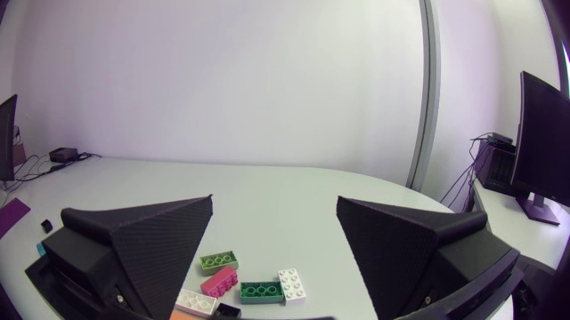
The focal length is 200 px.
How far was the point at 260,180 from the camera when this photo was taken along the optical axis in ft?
2.238

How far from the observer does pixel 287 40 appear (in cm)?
68.5

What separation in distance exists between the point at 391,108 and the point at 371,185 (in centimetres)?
36.8

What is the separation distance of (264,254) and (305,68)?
2.110 feet

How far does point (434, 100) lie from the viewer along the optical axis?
519 millimetres

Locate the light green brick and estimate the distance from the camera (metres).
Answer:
[218,260], 0.307 metres

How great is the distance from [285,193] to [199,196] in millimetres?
256

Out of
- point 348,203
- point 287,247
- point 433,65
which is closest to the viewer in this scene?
point 348,203

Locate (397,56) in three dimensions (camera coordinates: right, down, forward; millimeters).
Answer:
(527, -411, 709)

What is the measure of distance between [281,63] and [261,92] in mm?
137

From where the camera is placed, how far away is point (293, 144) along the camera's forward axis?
80.6 centimetres

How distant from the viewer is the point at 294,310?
0.230 m

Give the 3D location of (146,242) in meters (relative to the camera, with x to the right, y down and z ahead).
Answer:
(-0.044, 0.031, 0.053)

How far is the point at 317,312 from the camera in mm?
224

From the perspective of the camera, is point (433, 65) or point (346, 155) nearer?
point (433, 65)

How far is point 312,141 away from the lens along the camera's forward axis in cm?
80.7

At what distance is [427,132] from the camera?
56.4 centimetres

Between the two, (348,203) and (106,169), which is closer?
(348,203)
